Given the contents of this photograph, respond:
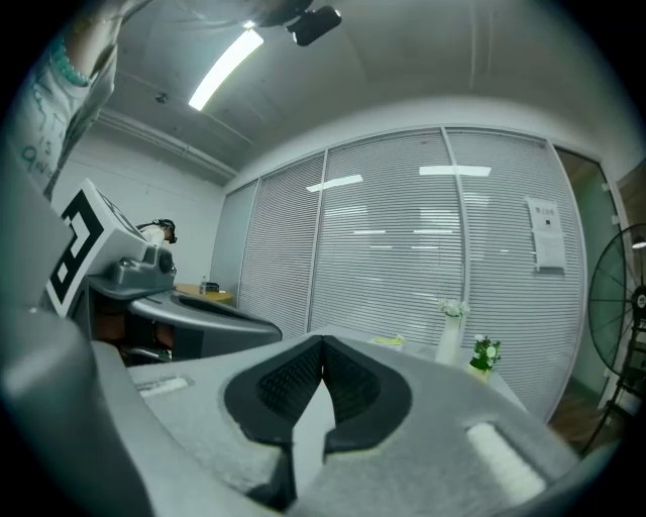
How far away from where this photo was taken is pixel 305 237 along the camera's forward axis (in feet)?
4.71

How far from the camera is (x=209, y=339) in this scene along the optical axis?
70 mm

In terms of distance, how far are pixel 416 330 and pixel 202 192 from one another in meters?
3.79

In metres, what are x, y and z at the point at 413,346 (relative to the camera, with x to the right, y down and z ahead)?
(0.541, 0.536, 0.762)

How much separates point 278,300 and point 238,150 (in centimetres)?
333.6

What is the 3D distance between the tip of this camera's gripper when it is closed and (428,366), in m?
0.08

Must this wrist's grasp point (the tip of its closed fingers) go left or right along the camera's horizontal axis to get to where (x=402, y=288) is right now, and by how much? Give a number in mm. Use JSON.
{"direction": "right", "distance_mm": 542}

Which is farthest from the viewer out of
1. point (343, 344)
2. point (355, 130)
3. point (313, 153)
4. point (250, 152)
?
point (250, 152)

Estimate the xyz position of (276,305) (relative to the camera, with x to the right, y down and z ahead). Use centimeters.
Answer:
(-49.4, 49.3, 150.4)

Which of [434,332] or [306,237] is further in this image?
[306,237]

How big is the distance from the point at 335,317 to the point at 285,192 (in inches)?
58.71

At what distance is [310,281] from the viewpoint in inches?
51.69

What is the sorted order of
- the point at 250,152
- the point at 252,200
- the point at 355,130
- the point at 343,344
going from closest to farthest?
the point at 343,344 < the point at 355,130 < the point at 252,200 < the point at 250,152

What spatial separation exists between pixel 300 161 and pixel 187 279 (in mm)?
2664

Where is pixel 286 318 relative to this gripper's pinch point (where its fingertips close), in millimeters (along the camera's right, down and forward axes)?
(-361, 542, 1307)

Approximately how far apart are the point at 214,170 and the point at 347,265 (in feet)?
10.27

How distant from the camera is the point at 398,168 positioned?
3.536ft

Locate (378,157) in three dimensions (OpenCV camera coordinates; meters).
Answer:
(0.492, -0.914, 1.182)

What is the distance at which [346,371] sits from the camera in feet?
0.25

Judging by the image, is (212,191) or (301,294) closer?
(301,294)

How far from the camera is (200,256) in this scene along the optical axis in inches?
92.48

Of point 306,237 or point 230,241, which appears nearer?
point 306,237

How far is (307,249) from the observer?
55.22 inches

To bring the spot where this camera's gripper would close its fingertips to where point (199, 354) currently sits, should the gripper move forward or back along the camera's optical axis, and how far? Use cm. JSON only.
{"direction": "back", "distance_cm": 4.1}

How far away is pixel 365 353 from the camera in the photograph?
7.6 centimetres

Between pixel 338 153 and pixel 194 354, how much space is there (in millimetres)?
1785

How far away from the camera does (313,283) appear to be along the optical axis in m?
1.31
